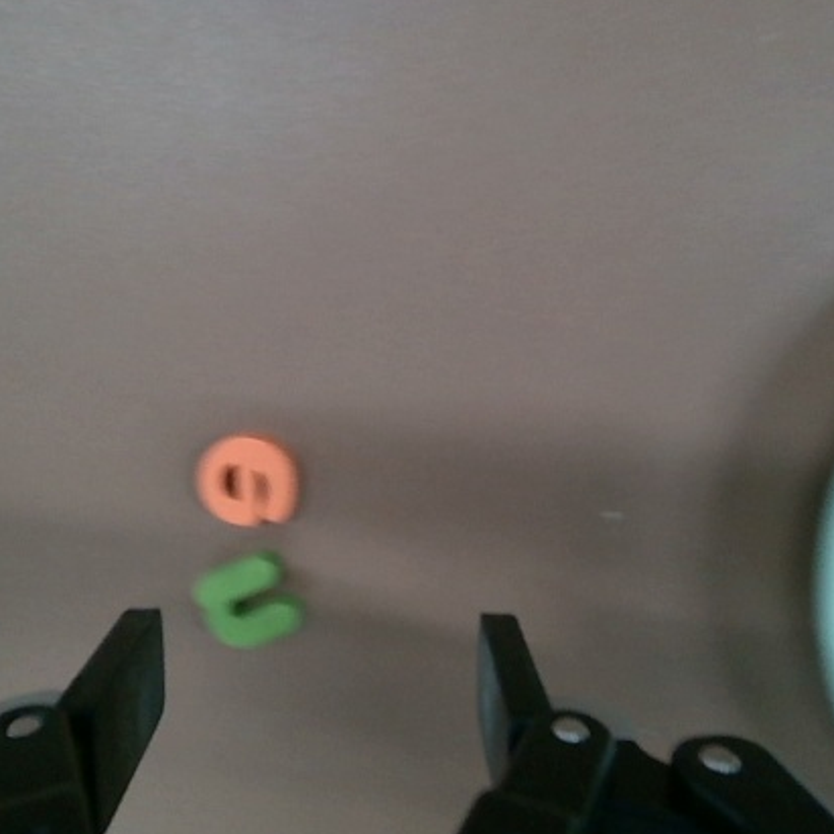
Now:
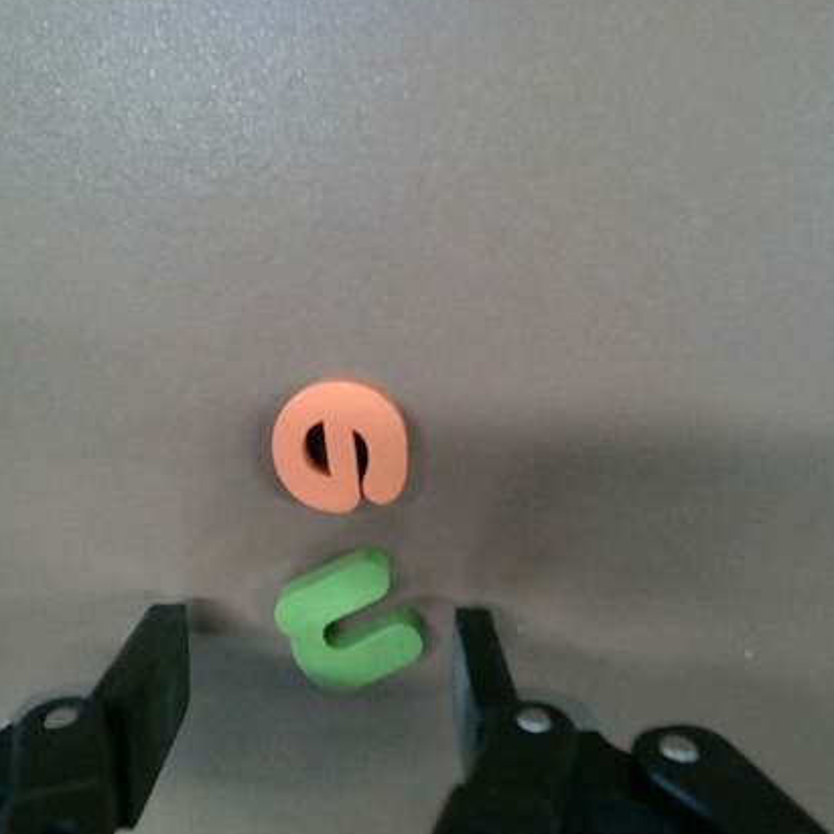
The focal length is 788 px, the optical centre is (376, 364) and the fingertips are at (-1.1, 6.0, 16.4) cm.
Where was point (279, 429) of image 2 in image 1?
[205, 467]
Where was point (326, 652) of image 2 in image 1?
[233, 621]
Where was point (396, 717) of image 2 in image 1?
[279, 666]
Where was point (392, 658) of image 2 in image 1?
[279, 626]
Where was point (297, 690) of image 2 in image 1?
[208, 646]
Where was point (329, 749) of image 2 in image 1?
[231, 689]
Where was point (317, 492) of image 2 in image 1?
[231, 511]
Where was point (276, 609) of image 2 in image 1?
[198, 589]
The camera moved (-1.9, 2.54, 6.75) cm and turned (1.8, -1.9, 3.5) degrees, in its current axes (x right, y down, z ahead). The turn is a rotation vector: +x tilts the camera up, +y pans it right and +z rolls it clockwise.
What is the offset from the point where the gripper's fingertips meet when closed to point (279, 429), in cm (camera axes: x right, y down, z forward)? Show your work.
In image 1: (205, 467)
Lens distortion: small
Corrected for the turn = (205, 467) rotated by (-1.8, 1.9, -3.5) degrees = (239, 501)
Disparity in y = 501 - 429 = 72 px
Pixels from centre = 501 - 364 = 137 px
Depth = (focal length × move down - pixels from centre × move ahead) / disparity = (788 × 2.54 - 137 × 6.75) / 72 = (2001.52 - 924.75) / 72 = 1076.77 / 72 = 15.0 cm
Right of the camera = (x - centre x) × depth / focal length = (279 - 376) × 15.0 / 788 = -1.8 cm
Down from the camera = (y - centre y) × depth / focal length = (429 - 364) × 15.0 / 788 = 1.2 cm
Offset = (right, down, depth) - fingertips = (-1.8, 1.2, 15.0) - (-1.1, 6.0, 16.4) = (-0.7, -4.8, -1.4) cm
Is that point where the fingertips would close? no
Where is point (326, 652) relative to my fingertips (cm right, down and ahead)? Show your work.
In image 1: (233, 621)
Lens distortion: small
Corrected for the turn = (233, 621) rotated by (-1.8, 1.9, -3.5) degrees = (275, 655)
Disparity in x = 275 - 326 = -51 px
Pixels from centre = 275 - 376 = -101 px
Depth = (focal length × move right - pixels from centre × move ahead) / disparity = (788 × (-1.9) - (-101) × 6.75) / (-51) = (-1497.2 - (-681.75)) / (-51) = -815.45 / (-51) = 16.0 cm
Right of the camera = (x - centre x) × depth / focal length = (326 - 376) × 16.0 / 788 = -1.0 cm
Down from the camera = (y - centre y) × depth / focal length = (652 - 364) × 16.0 / 788 = 5.8 cm
Offset = (right, down, depth) - fingertips = (-1.0, 5.8, 16.0) - (-1.1, 6.0, 16.4) = (0.1, -0.2, -0.4) cm
Is that point where the fingertips would close? yes
